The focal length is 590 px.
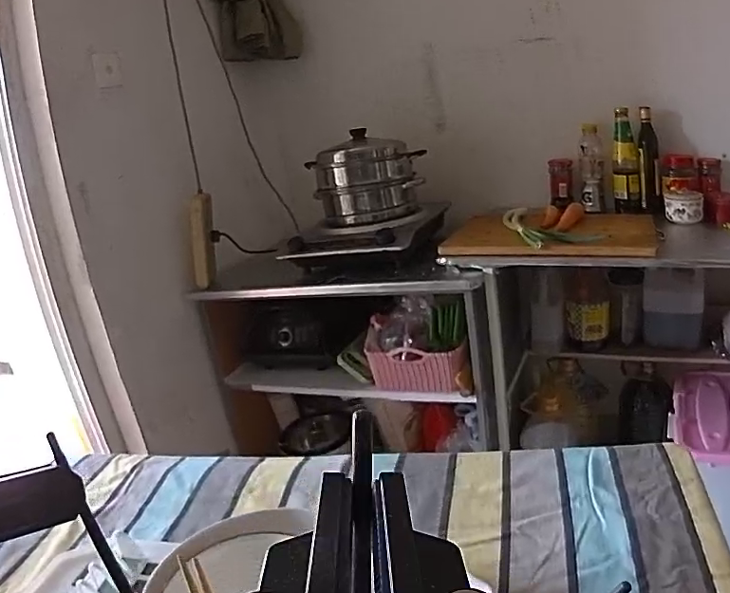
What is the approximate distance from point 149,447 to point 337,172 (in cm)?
78.1

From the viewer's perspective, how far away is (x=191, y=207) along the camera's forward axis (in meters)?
1.365

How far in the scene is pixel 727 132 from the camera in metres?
1.185

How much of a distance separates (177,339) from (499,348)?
0.757m

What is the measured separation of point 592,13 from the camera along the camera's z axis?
1.246 metres

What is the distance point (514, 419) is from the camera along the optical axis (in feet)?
4.294

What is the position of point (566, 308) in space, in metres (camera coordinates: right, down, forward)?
(0.494, 0.025, 1.381)

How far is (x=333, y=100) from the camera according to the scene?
159.6cm

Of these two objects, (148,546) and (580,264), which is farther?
(580,264)

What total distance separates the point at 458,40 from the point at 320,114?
0.450m

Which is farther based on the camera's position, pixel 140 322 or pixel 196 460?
pixel 140 322

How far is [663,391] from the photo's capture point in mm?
1341

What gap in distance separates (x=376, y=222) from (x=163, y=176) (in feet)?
1.704

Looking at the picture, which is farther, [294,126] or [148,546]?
[294,126]

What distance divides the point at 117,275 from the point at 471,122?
3.123ft

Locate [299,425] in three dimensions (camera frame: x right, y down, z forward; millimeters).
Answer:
(-181, 355, 1583)

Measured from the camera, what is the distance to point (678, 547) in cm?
36.2

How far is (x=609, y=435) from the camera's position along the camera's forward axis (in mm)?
1432

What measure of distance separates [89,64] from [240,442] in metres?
1.061

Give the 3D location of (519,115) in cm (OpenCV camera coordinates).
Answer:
(39.3, -46.6, 140.9)

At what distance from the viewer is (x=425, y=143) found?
5.039 ft

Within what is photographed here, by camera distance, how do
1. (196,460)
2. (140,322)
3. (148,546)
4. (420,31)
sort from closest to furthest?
(148,546) → (196,460) → (140,322) → (420,31)

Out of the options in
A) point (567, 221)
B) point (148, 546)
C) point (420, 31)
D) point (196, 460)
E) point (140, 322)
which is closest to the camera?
point (148, 546)
